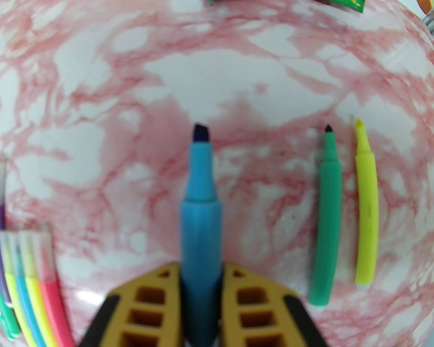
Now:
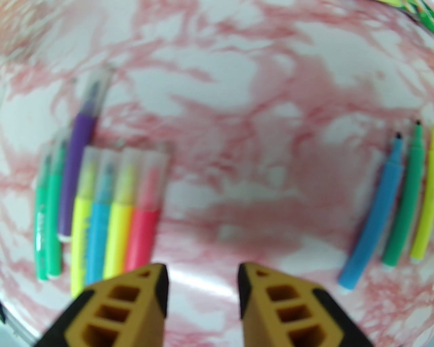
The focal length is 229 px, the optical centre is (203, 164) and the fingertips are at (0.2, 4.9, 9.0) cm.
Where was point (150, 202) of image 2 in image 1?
[46, 275]
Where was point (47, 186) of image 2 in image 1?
out of view
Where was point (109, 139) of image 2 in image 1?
[14, 222]
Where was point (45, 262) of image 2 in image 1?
[7, 324]
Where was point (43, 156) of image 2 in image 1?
out of view
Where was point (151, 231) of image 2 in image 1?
[58, 298]
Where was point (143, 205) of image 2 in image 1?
[43, 278]
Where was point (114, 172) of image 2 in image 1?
[20, 251]
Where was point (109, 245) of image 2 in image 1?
[35, 310]
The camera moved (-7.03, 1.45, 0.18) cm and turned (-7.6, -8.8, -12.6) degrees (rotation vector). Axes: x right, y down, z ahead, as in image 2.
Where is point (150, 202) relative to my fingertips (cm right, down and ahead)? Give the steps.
Same point in image 1: (46, 275)
Lens distortion: too large to triangulate
Depth by eye ≈ 13.5 cm
Right of the camera = (x - centre x) · depth / focal length = (150 - 203) · 13.5 / 229 = -3.1 cm
Down from the camera = (y - centre y) · depth / focal length = (202 - 164) · 13.5 / 229 = 2.2 cm
From the fingertips = (right, down, depth) - fingertips = (-3.1, 2.2, 13.5) - (0.2, 4.9, 9.0) = (-3.3, -2.7, 4.5) cm
Between the fingers? no
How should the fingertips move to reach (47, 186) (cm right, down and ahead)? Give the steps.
Same point in image 1: out of view, so can't triangulate
Depth by eye ≈ 14.2 cm
Right of the camera ≈ -11.9 cm
Down from the camera ≈ 1.8 cm
From the fingertips = (right, down, depth) - fingertips = (-11.9, 1.8, 14.2) - (0.2, 4.9, 9.0) = (-12.1, -3.1, 5.2) cm
Between the fingers? no
